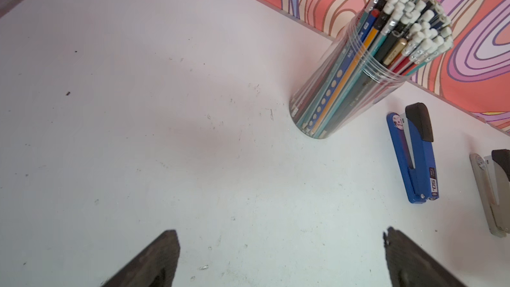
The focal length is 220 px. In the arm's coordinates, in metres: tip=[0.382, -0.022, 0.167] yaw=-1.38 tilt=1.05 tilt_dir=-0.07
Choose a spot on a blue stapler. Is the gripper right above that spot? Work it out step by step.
Blue stapler: pixel (410, 128)
Going straight down, the gripper lands at: (218, 250)
Error right in the picture: about 0.283 m
Error up in the picture: about 0.166 m
Picture right, in the arm's axes = (cos(yaw), sin(yaw)) = (cos(-1.38), sin(-1.38)) = (0.190, -0.982)
Picture up, in the arm's axes = (-sin(yaw), cos(yaw)) = (0.982, 0.190)
Move = error right * picture right + error up * picture up = 0.283 * (0.190, -0.982) + 0.166 * (0.982, 0.190) = (0.217, -0.246) m
New position = tip + move = (0.382, -0.022) + (0.217, -0.246) = (0.599, -0.268) m
Distance to move = sqrt(0.217^2 + (-0.246)^2) = 0.328 m
Lined up (within 0.02 m)? 0.328 >= 0.02, so no
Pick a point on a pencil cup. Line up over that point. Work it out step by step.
Pencil cup: pixel (352, 81)
Going straight down, the gripper lands at: (218, 250)
Error right in the picture: about 0.095 m
Error up in the picture: about 0.140 m
Picture right, in the arm's axes = (cos(yaw), sin(yaw)) = (cos(-1.38), sin(-1.38)) = (0.190, -0.982)
Picture up, in the arm's axes = (-sin(yaw), cos(yaw)) = (0.982, 0.190)
Move = error right * picture right + error up * picture up = 0.095 * (0.190, -0.982) + 0.140 * (0.982, 0.190) = (0.156, -0.067) m
New position = tip + move = (0.382, -0.022) + (0.156, -0.067) = (0.538, -0.089) m
Distance to move = sqrt(0.156^2 + (-0.067)^2) = 0.170 m
Lined up to begin with (within 0.02 m)? 0.170 >= 0.02, so no
